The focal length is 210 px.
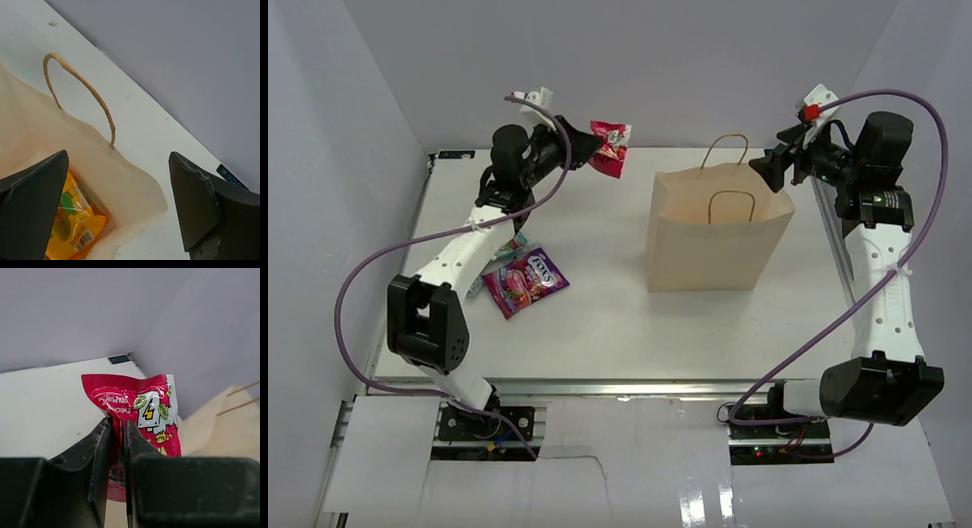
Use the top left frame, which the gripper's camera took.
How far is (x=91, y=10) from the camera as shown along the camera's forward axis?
0.661 meters

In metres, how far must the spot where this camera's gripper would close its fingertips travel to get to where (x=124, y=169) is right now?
0.125

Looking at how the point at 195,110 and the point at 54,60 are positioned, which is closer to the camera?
the point at 195,110

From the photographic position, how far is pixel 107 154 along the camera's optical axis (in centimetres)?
28.5

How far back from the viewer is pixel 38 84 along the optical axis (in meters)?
0.599

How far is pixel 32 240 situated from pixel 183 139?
586 mm

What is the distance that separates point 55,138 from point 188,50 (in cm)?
37.4

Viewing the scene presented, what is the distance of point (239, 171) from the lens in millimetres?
620

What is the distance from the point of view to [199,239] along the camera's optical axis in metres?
0.090

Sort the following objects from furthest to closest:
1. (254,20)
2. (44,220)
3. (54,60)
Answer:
(54,60), (254,20), (44,220)

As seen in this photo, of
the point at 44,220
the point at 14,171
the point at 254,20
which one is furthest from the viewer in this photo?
the point at 14,171

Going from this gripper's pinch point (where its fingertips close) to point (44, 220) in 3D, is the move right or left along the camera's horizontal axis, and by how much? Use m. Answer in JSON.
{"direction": "left", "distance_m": 0.035}

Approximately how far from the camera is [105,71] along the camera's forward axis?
0.690 meters

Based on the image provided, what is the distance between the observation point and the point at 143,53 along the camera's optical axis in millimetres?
620

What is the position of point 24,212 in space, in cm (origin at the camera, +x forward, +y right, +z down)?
(8.6, -4.4, 3.4)

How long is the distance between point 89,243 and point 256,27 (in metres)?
0.521

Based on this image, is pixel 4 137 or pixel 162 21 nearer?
pixel 4 137

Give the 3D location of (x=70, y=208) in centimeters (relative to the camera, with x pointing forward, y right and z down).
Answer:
(40.3, -11.4, 15.1)

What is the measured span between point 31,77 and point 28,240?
60.2 centimetres

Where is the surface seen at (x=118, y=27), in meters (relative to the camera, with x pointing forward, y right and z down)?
(0.627, -0.033, -0.301)

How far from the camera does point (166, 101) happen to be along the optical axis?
2.175 ft

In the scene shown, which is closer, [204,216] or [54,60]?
[204,216]

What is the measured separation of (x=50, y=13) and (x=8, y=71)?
0.637m

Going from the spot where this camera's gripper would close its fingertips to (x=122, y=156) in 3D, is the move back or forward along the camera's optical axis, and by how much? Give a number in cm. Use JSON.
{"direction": "forward", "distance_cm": 11.3}

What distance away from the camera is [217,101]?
54.1 centimetres

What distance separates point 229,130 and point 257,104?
0.110 m

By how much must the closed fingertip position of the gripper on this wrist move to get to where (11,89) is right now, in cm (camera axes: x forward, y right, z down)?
(12.7, -14.8, -7.2)
